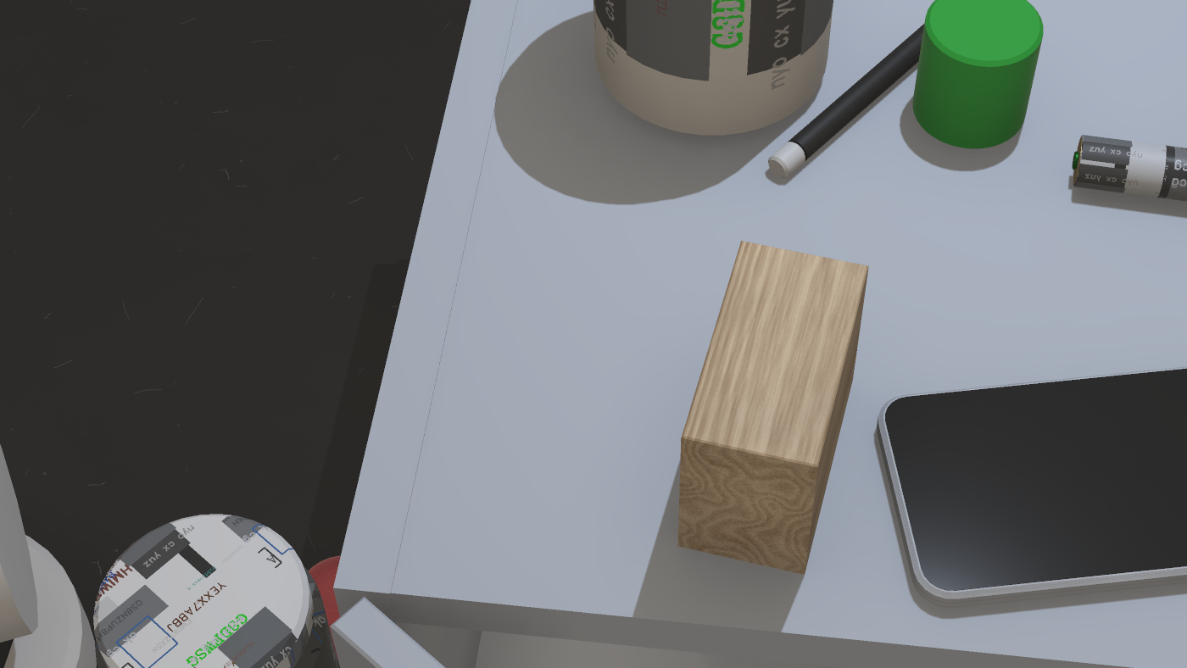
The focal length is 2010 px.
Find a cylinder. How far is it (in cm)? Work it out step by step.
Location: (977, 70)
Edges: (918, 62), (1033, 80)
Size in the image = sqrt((1033 - 918)^2 + (80 - 62)^2) = 116 px
Real size ≈ 4.0 cm
Distance from the camera = focal length * real size / size in the image = 2010 * 4.0 / 116 = 69.3 cm
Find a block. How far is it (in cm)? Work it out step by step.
Location: (770, 407)
Edges: (730, 557), (805, 253)
Size in the image = sqrt((805 - 730)^2 + (557 - 253)^2) = 313 px
Real size ≈ 9.5 cm
Distance from the camera = focal length * real size / size in the image = 2010 * 9.5 / 313 = 61.0 cm
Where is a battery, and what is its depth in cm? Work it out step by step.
Location: (1131, 168)
Edges: (1128, 193), (1134, 141)
Size in the image = sqrt((1134 - 1128)^2 + (193 - 141)^2) = 52 px
Real size ≈ 1.8 cm
Distance from the camera = focal length * real size / size in the image = 2010 * 1.8 / 52 = 69.6 cm
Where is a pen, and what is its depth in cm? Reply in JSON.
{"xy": [847, 107], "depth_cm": 72.2}
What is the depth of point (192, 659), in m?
0.68
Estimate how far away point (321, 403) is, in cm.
92.2
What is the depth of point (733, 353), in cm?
59.2
